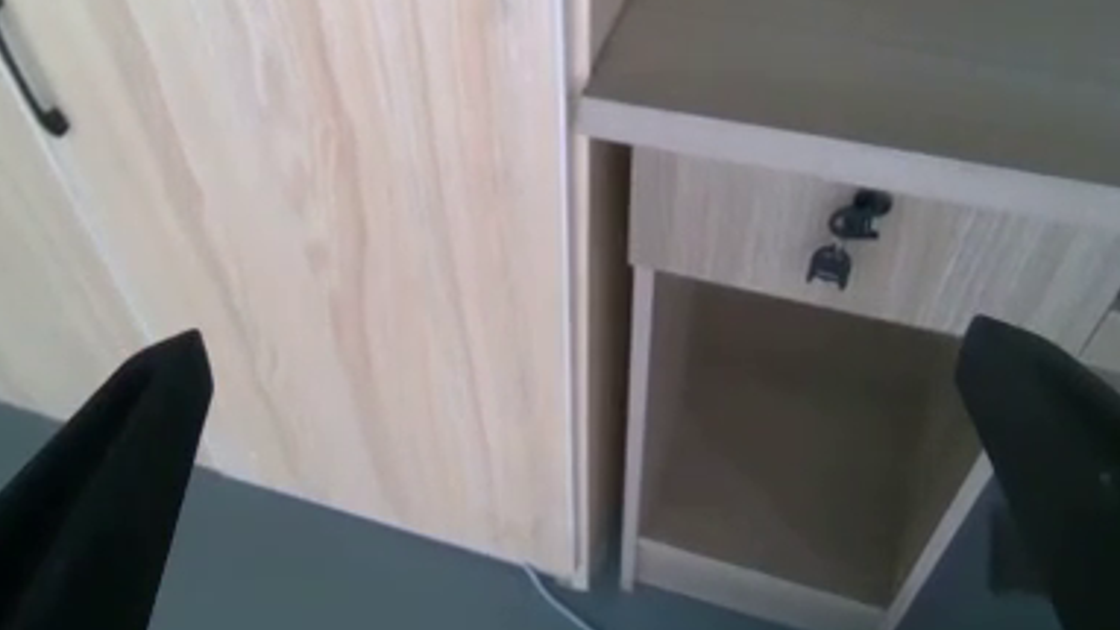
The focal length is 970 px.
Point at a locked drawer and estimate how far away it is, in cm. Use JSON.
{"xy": [922, 262], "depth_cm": 57.8}
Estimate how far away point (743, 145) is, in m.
0.54
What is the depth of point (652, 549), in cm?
102.3
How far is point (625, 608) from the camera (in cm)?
111.5
